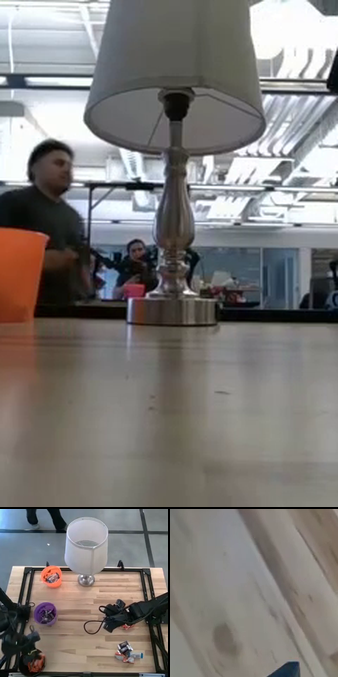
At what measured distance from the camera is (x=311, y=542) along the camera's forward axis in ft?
1.049

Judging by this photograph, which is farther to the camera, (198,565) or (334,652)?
(198,565)

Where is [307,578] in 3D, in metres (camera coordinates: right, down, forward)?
(0.052, -0.014, 0.307)

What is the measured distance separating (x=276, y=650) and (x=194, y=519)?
0.158 metres

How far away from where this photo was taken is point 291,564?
0.315m

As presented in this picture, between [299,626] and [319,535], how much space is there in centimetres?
9.6

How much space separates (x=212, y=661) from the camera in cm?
29.7

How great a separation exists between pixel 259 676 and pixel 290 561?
11.4 centimetres

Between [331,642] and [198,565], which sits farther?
[198,565]

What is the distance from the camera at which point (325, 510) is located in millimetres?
329

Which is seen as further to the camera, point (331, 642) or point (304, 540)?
point (304, 540)

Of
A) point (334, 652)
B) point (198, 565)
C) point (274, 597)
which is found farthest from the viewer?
point (198, 565)

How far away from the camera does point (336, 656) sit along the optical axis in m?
0.278

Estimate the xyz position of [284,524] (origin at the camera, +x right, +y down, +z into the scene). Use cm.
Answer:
(3.3, -7.0, 33.1)

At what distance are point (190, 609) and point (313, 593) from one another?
11.5cm

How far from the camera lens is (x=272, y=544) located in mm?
326

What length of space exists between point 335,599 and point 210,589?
0.119 m

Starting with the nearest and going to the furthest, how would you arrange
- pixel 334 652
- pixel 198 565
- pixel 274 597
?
pixel 334 652
pixel 274 597
pixel 198 565

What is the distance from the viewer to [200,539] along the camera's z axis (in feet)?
1.119

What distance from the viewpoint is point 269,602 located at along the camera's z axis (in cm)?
30.7

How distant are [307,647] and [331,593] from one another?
5.7 centimetres

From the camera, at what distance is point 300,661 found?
0.282 meters

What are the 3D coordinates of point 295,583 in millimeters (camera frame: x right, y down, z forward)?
(41, -9, 308)
